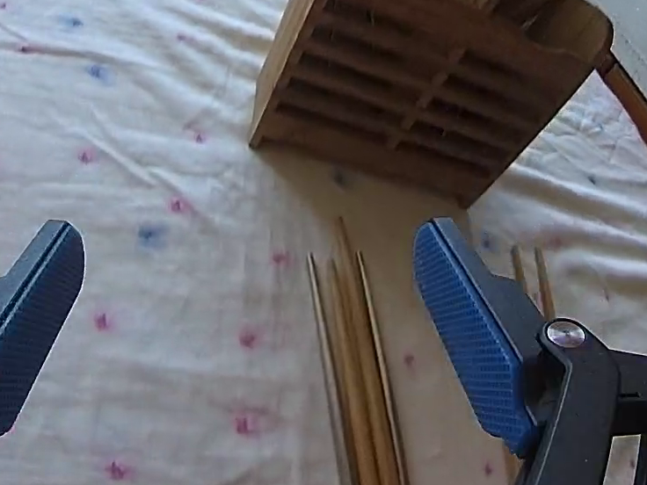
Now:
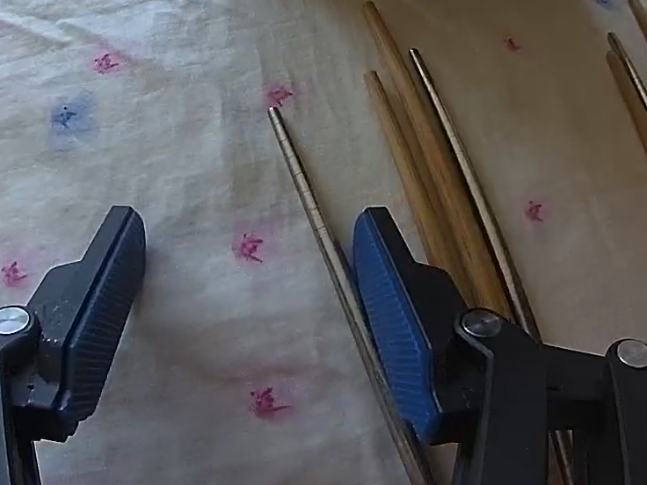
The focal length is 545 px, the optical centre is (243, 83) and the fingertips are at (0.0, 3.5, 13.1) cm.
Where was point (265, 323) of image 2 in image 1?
[251, 383]
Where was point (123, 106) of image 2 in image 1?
[185, 238]
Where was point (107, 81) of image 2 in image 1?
[177, 218]
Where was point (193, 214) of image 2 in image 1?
[220, 313]
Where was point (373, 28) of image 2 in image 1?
[338, 233]
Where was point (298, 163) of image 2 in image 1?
[283, 299]
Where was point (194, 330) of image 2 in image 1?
[211, 377]
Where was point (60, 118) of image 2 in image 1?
[144, 233]
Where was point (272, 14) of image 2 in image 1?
[280, 207]
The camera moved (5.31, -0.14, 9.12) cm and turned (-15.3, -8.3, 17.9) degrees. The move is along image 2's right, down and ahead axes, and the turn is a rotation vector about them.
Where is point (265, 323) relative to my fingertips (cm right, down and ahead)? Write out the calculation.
In image 1: (251, 383)
Lens distortion: too large to triangulate
Depth by eye ≈ 11.2 cm
Right of the camera ≈ 0.5 cm
Down from the camera ≈ 5.3 cm
From the fingertips = (right, down, depth) − fingertips = (0.5, 5.3, 11.2) − (0.0, 3.5, 13.1) = (0.5, 1.8, -1.9) cm
Is that point where the fingertips would close? maybe
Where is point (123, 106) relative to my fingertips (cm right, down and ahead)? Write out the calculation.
In image 1: (185, 238)
Lens distortion: small
Without the rotation = (185, 238) rotated by (15.3, 8.3, -17.9) degrees = (290, 88)
Shift in x = 290 − 123 = 167 px
Pixels from centre = 290 − 243 = 47 px
Depth = (focal length × move right − pixels from centre × move ahead) ÷ shift = (545 × 5.31 − 47 × 9.12) ÷ 167 = (2893.95 − 428.64) ÷ 167 = 2465.31 ÷ 167 = 14.8 cm
Right of the camera = (x − centre x) × depth ÷ focal length = (123 − 243) × 14.8 ÷ 545 = -3.3 cm
Down from the camera = (y − centre y) × depth ÷ focal length = (106 − 83) × 14.8 ÷ 545 = 0.6 cm
From the fingertips = (right, down, depth) − fingertips = (-3.3, 0.6, 14.8) − (0.0, 3.5, 13.1) = (-3.3, -2.9, 1.7) cm
Is that point where the fingertips would close? no
